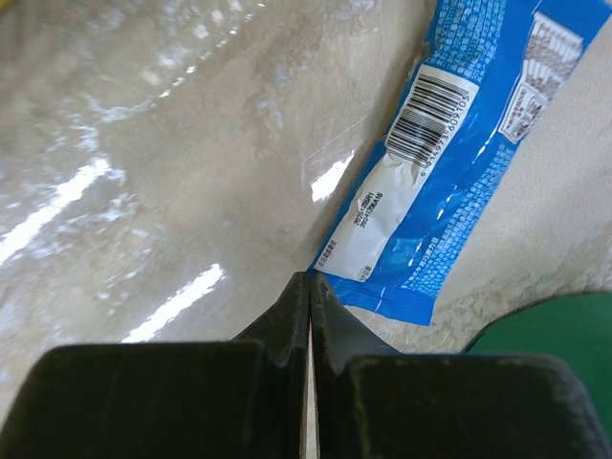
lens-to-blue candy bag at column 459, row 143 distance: 13.6 cm
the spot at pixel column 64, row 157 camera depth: 13.6 cm
